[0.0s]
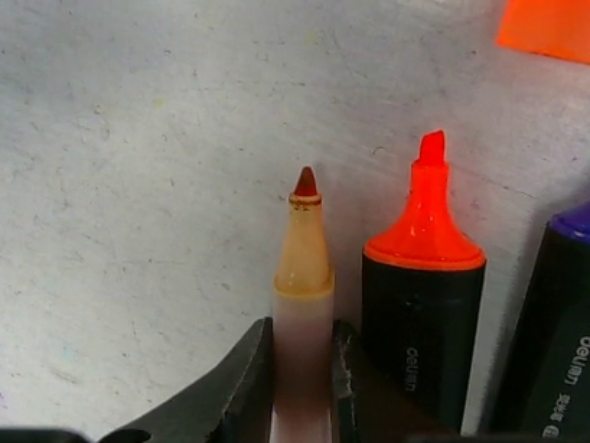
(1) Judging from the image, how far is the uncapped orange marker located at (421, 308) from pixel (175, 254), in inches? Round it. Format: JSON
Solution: {"result_in": 3}
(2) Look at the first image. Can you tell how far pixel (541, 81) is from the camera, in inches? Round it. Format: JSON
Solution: {"result_in": 5}
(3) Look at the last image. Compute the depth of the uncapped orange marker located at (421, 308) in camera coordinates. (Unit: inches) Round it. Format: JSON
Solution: {"result_in": 5}
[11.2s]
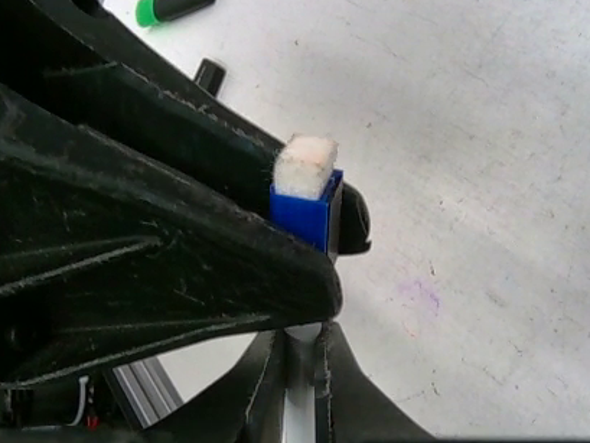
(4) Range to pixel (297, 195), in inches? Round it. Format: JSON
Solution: {"result_in": 4}
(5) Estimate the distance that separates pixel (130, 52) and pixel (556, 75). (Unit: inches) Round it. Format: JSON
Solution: {"result_in": 8}
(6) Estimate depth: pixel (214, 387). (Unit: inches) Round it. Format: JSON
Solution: {"result_in": 4}
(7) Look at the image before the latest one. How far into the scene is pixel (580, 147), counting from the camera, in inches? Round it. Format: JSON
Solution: {"result_in": 5}
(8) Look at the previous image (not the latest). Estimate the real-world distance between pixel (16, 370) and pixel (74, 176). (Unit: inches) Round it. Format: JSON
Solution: {"result_in": 3}
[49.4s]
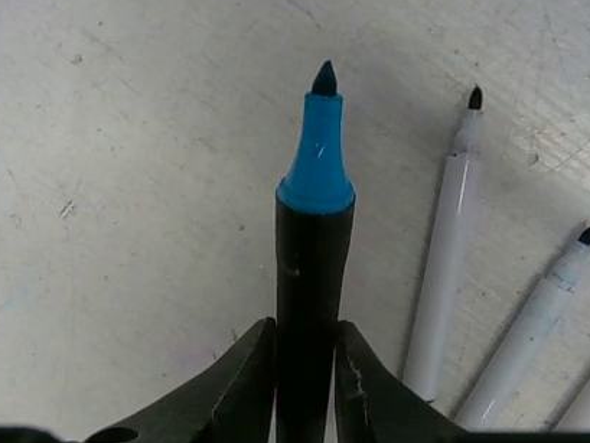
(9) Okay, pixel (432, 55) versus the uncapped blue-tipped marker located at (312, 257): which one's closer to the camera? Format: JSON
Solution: {"result": "uncapped blue-tipped marker located at (312, 257)"}
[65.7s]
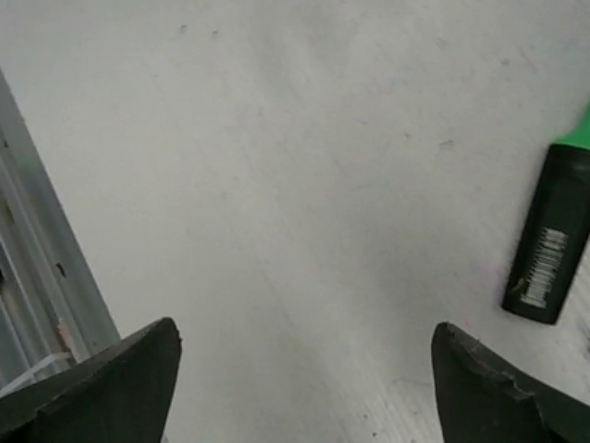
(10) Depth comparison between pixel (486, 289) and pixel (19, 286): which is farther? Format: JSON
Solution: {"result": "pixel (19, 286)"}
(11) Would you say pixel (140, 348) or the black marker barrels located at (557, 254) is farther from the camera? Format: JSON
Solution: {"result": "black marker barrels located at (557, 254)"}
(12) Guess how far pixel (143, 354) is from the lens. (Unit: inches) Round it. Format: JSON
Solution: {"result_in": 5}
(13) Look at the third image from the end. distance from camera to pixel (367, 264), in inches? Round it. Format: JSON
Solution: {"result_in": 12}
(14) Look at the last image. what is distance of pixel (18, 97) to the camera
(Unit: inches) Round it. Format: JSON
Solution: {"result_in": 15}
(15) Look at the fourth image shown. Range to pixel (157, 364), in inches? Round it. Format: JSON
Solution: {"result_in": 5}
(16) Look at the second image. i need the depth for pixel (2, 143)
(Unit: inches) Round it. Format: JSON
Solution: {"result_in": 4}
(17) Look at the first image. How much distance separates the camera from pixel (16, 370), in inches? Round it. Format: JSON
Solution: {"result_in": 7}
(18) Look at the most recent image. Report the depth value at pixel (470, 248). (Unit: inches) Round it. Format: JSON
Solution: {"result_in": 10}
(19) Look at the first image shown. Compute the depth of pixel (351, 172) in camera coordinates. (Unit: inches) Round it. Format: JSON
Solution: {"result_in": 5}
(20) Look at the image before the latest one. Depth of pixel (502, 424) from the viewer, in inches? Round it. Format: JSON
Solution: {"result_in": 6}
